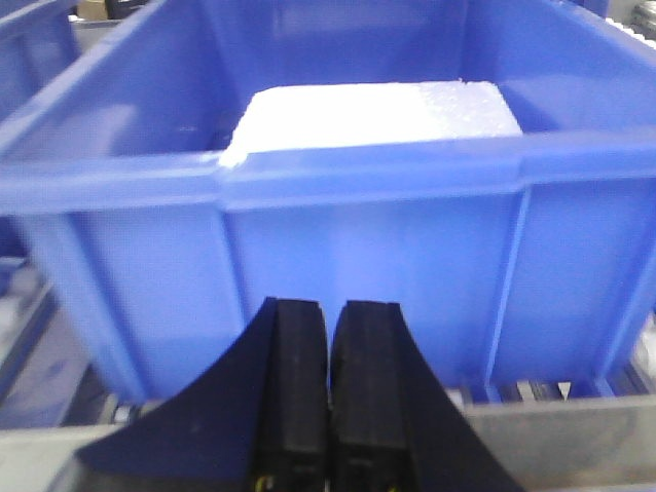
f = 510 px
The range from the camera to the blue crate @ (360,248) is 24.5 centimeters.
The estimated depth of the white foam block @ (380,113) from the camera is 46.1 centimeters.
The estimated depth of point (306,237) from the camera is 23.8 centimeters.
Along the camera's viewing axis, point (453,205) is 23.2 centimeters out.
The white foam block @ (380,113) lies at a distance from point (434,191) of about 27.1 centimeters.
